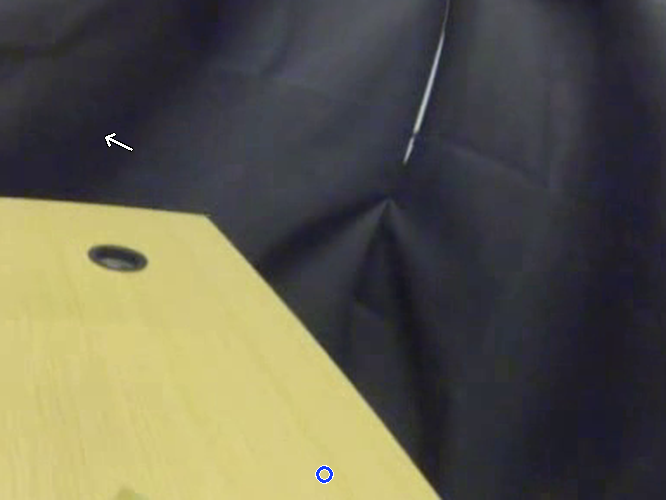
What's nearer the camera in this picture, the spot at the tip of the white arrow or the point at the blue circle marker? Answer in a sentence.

Of the spot at the tip of the white arrow and the point at the blue circle marker, the camera is closer to the point at the blue circle marker.

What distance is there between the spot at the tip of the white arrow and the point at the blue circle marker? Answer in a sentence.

The Euclidean distance from the spot at the tip of the white arrow to the point at the blue circle marker measures 611 millimetres.

